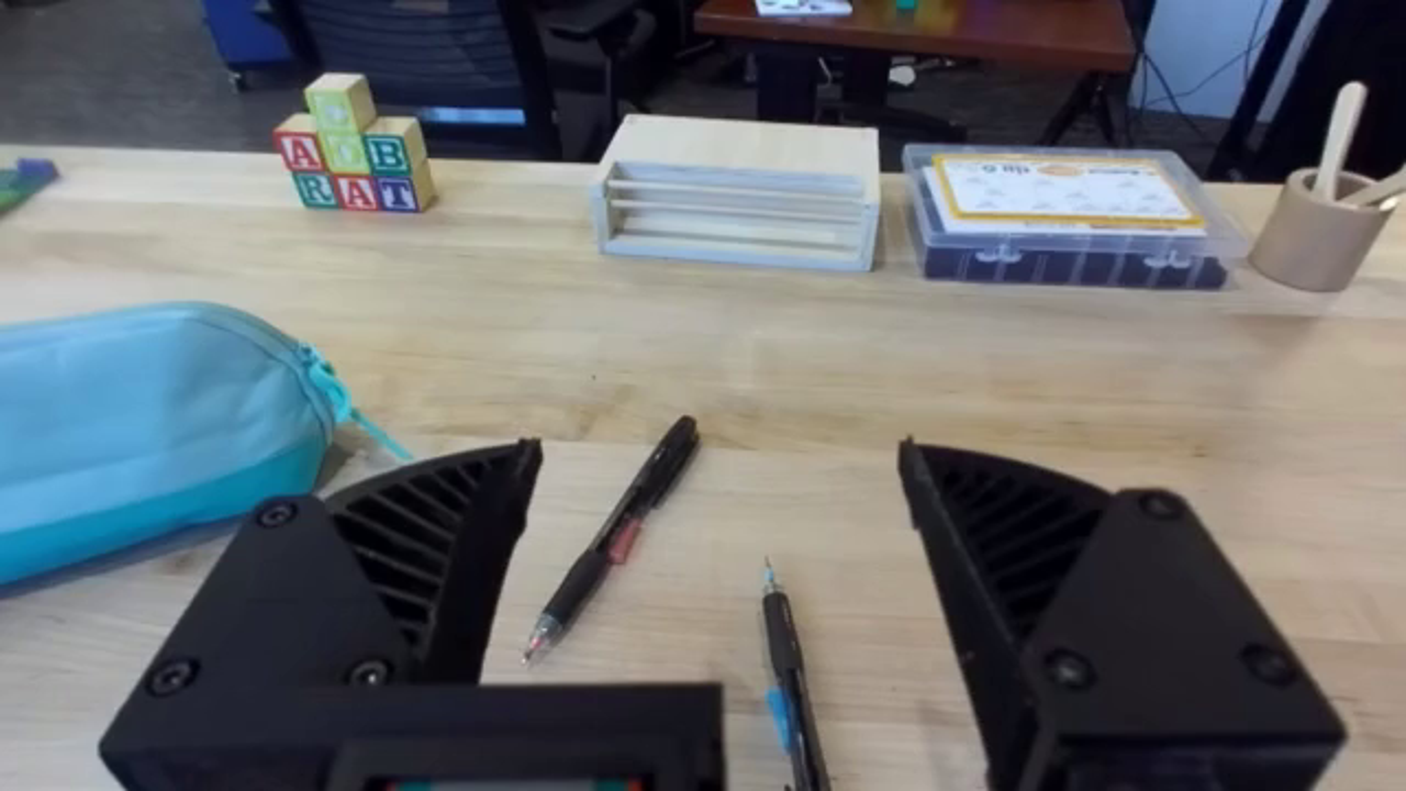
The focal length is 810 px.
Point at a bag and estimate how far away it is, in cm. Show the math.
Location: (172, 409)
Opposite edges: (141, 307), (205, 522)
Size in the image = √((205 − 141)² + (522 − 307)²) = 224 px
Physical size ≈ 9.5 cm
Distance from the camera = focal length × physical size ÷ size in the image = 810 × 9.5 ÷ 224 = 34.4 cm
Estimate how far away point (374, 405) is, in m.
0.427
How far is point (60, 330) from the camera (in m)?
0.316
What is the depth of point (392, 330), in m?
0.477
